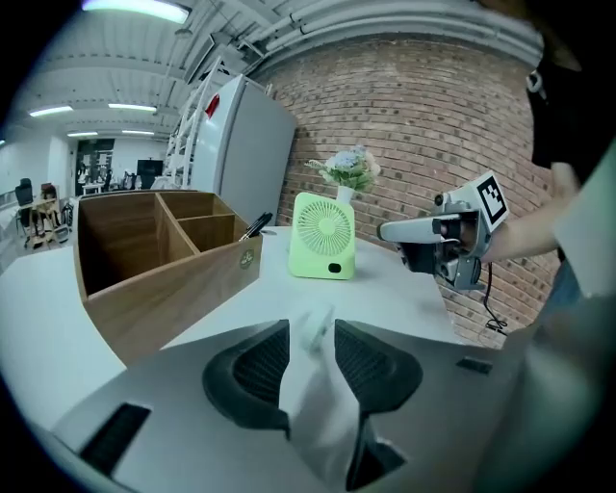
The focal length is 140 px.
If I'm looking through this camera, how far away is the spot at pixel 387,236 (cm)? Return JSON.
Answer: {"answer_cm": 17.3}
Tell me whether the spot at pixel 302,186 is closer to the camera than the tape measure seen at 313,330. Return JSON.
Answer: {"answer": false}
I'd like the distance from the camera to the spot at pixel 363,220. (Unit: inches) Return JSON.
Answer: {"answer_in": 33.6}
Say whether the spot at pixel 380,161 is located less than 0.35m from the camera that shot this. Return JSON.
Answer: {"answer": false}
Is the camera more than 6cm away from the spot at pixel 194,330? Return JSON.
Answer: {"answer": true}
